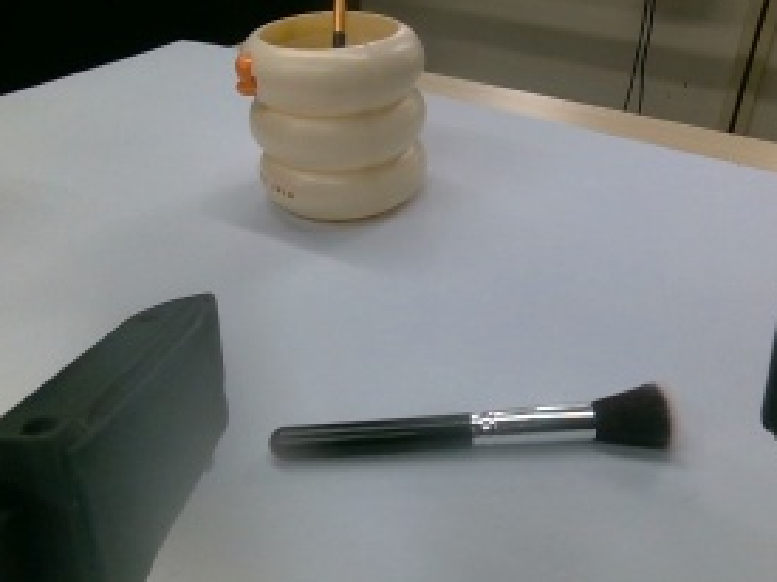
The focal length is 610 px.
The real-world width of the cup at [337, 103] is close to 9.8 cm.
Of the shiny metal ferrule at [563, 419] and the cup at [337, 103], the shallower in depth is the shiny metal ferrule.
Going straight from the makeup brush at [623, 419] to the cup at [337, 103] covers 20.4 cm.
